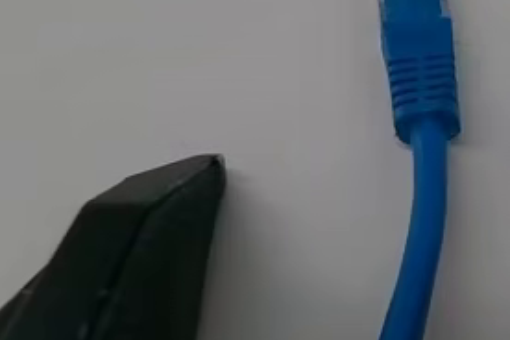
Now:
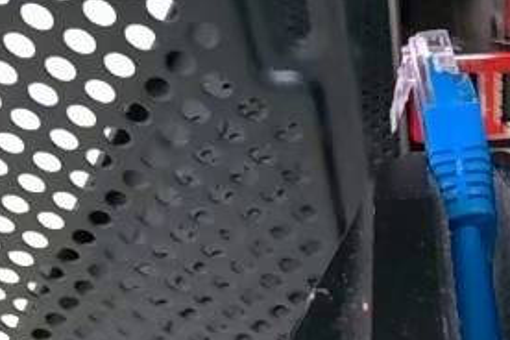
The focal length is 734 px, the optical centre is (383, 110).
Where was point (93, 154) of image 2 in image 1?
out of view
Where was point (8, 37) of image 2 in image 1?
out of view
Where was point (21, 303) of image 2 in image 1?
out of view
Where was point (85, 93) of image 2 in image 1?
out of view
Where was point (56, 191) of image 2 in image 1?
out of view
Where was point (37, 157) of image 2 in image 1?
out of view
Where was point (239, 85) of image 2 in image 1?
out of view
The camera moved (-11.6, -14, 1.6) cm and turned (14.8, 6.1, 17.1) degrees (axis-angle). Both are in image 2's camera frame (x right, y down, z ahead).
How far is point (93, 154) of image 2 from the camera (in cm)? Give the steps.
Match in image 1: out of view, so can't triangulate
Depth by eye: about 14.0 cm
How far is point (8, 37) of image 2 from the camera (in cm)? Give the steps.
Match in image 1: out of view, so can't triangulate
Depth by eye: about 12.3 cm
